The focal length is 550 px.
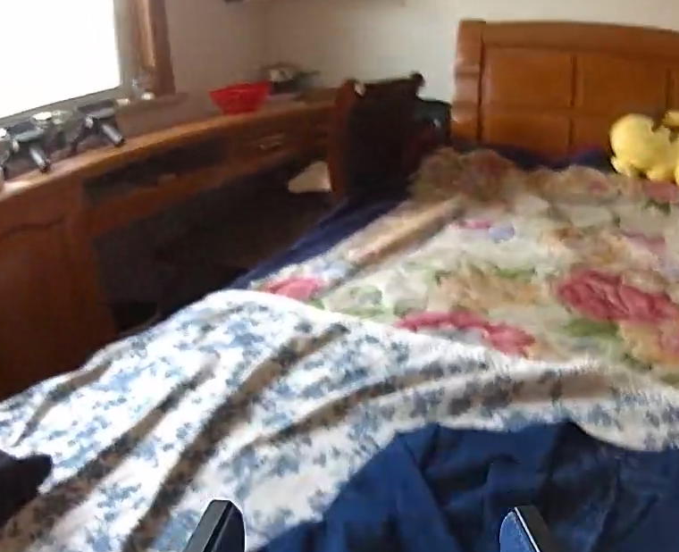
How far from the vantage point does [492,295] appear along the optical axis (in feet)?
2.946

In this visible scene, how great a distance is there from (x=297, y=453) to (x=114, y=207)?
96.3 centimetres

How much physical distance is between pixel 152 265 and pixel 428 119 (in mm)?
1041

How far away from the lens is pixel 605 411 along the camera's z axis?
1.883 feet

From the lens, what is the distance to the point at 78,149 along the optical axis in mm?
1394

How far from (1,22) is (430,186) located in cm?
143.5

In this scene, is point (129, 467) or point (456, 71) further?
point (456, 71)

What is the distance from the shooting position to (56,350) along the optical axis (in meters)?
1.178

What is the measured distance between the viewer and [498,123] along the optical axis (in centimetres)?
174.5

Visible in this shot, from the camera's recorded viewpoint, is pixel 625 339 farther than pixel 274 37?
No

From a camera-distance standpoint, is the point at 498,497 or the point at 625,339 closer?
the point at 498,497

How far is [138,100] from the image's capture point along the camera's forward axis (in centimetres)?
173.6

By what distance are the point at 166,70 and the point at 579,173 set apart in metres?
1.399

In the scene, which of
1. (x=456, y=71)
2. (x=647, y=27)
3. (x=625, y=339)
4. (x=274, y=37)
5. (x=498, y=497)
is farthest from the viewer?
(x=274, y=37)

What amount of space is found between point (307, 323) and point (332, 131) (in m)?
0.622

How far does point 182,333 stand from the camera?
2.762 ft

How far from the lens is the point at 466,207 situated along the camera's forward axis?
133.2 centimetres

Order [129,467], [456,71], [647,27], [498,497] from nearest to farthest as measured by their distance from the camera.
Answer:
[498,497], [129,467], [647,27], [456,71]

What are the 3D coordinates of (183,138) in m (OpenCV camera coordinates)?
(-0.427, -0.387, 1.449)

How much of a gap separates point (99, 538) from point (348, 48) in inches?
79.11

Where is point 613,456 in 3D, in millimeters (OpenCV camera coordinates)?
(284, 179, 495)

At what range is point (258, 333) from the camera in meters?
0.824

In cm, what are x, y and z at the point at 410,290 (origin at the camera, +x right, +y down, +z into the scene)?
(12.0, 2.4, 93.0)
